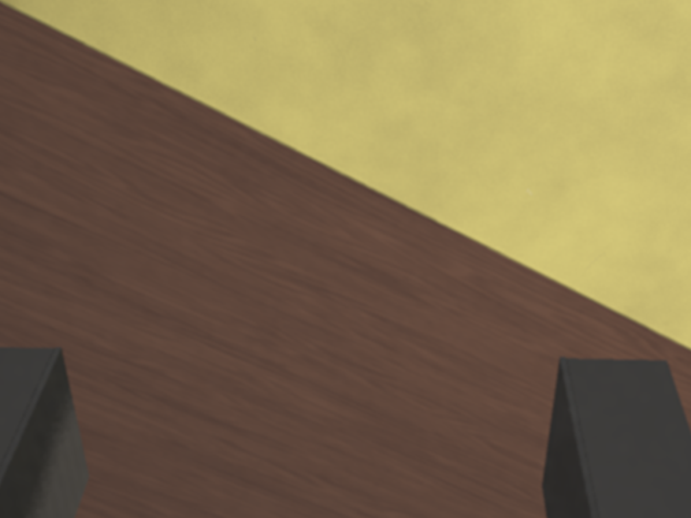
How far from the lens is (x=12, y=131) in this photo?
3.809 feet

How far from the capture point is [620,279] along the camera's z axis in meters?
0.454

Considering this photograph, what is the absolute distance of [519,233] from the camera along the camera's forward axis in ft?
1.454

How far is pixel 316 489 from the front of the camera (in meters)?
1.463

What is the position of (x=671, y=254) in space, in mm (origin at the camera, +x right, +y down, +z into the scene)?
(146, -2, 446)

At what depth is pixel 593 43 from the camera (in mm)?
393

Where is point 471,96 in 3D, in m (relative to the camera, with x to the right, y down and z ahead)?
(0.051, -0.066, 0.408)

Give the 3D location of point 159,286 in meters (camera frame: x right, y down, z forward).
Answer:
(-0.233, 0.034, 1.273)

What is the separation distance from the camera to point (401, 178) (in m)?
0.431

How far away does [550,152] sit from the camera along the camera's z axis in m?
0.420

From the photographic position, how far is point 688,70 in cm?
39.7

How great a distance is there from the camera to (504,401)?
1352 millimetres
